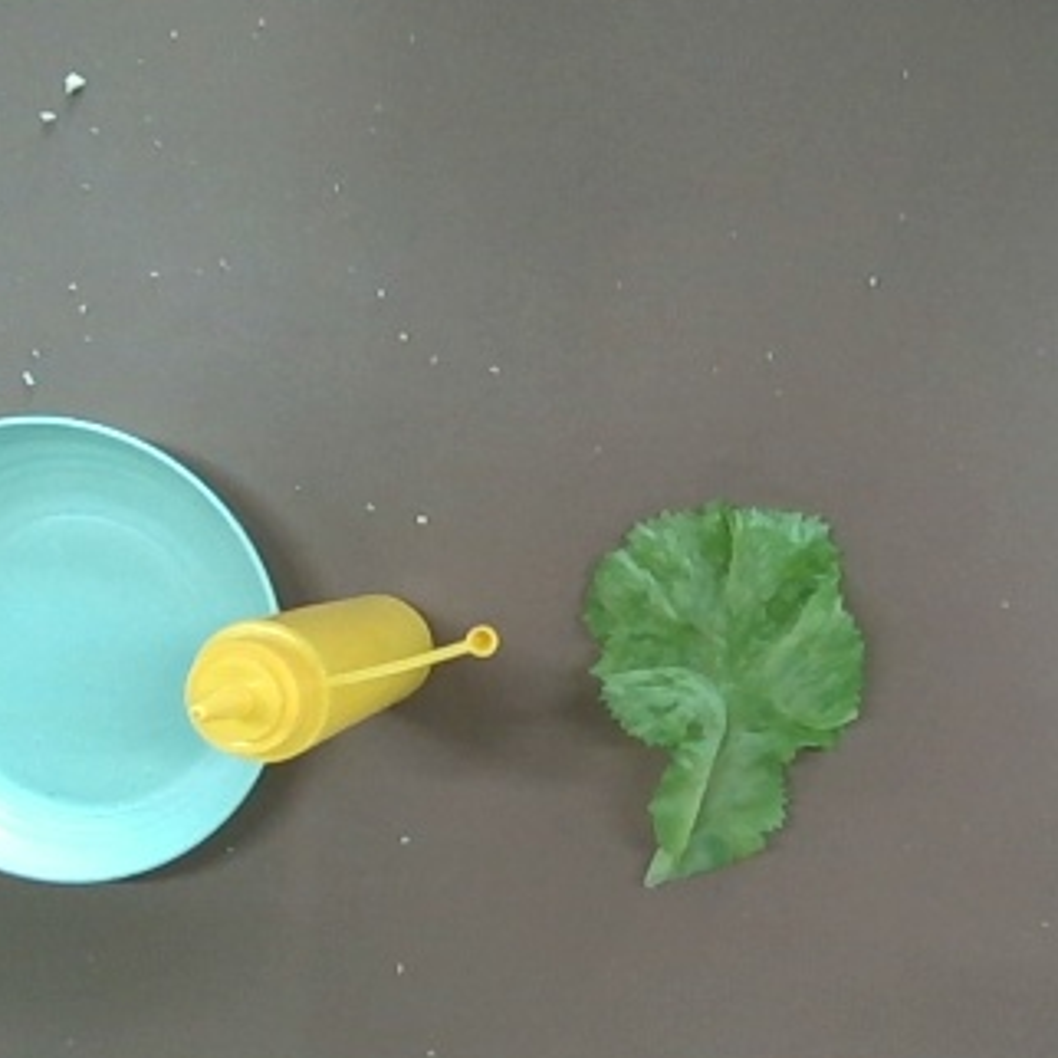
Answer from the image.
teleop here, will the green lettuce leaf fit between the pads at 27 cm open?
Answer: Yes
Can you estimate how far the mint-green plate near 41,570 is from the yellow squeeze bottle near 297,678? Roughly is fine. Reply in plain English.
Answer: The estimated distance from the mint-green plate near 41,570 to the yellow squeeze bottle near 297,678 is 22 cm.
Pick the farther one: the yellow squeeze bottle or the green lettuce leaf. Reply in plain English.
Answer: Of the yellow squeeze bottle and the green lettuce leaf, the one with the larger depth is the green lettuce leaf.
